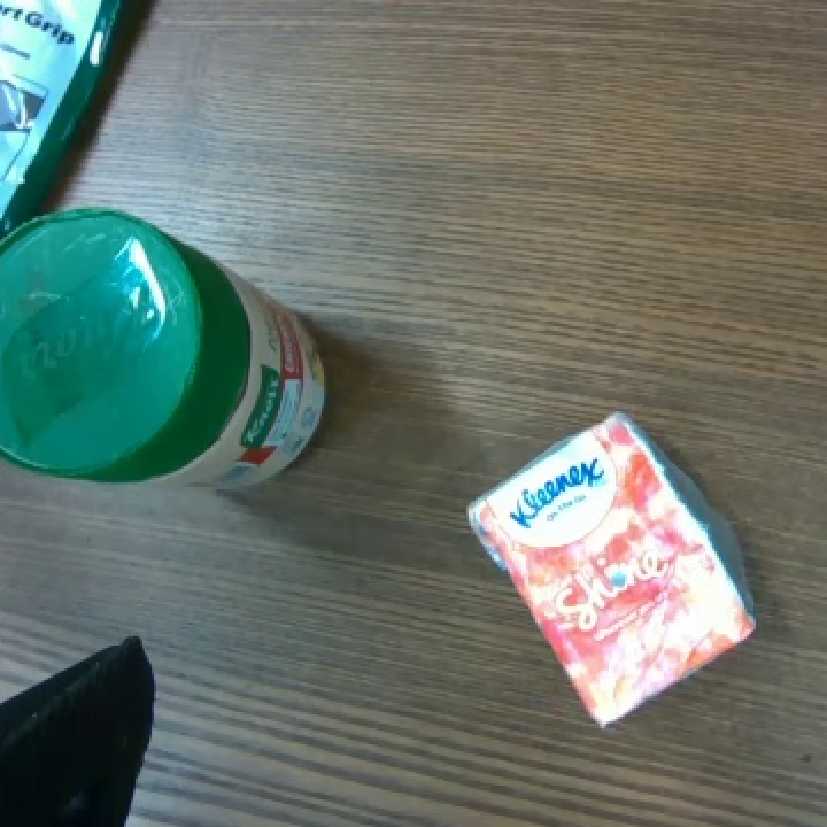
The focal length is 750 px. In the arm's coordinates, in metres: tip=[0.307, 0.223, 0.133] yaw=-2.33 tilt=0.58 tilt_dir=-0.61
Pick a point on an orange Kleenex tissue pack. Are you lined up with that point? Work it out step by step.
Orange Kleenex tissue pack: at (600, 529)
Spot straight below the gripper: (552, 596)
Error right in the picture ≈ 0.014 m
Error up in the picture ≈ 0.019 m
Picture right, in the arm's axes = (cos(yaw), sin(yaw)) = (cos(-2.33), sin(-2.33)) = (-0.688, -0.725)
Picture up, in the arm's axes = (-sin(yaw), cos(yaw)) = (0.725, -0.688)
Move = error right × picture right + error up × picture up = 0.014 × (-0.688, -0.725) + 0.019 × (0.725, -0.688) = (0.004, -0.023) m
Goal = tip + move = (0.307, 0.223) + (0.004, -0.023) = (0.311, 0.200) m
Distance to move = √(0.004² + (-0.023)²) = 0.023 m
Lined up (within 0.02 m)? 0.023 ≥ 0.02, so no
